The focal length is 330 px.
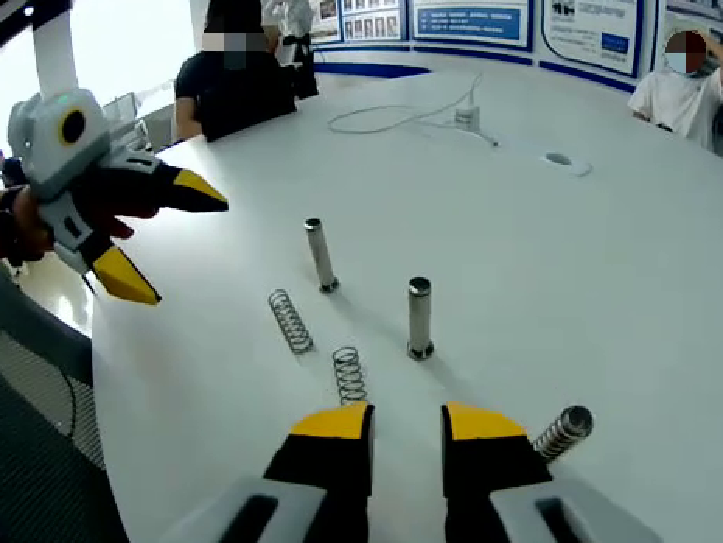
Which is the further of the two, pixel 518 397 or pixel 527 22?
pixel 527 22

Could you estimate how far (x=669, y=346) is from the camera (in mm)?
152

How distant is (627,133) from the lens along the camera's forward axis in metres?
0.48

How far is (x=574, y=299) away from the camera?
0.667 ft

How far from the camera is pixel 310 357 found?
0.20m

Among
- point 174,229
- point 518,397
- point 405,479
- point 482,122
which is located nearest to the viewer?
point 405,479

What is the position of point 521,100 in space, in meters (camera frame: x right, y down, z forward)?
(0.385, -0.423, 0.655)

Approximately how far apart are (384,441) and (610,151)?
0.55m

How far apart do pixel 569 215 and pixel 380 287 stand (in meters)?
0.21

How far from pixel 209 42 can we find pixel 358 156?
0.73 metres

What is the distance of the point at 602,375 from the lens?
0.507 feet

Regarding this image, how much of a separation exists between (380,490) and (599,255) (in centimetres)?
25.3

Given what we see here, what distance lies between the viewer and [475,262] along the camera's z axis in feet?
0.81

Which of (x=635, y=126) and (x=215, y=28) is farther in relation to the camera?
(x=215, y=28)

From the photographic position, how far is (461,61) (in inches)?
85.22

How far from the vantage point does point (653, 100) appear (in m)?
0.96

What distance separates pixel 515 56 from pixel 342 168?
221.7cm

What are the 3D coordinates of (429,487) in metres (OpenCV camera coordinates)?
(0.029, 0.107, 0.133)

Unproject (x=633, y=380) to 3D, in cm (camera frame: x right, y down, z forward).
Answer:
(16.7, 7.4, 14.5)

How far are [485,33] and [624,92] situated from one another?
112.3 centimetres

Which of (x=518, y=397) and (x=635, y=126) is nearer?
(x=518, y=397)

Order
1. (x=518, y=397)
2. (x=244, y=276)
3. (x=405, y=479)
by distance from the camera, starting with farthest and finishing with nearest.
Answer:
(x=244, y=276) > (x=518, y=397) > (x=405, y=479)

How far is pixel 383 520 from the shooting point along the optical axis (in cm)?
12.4
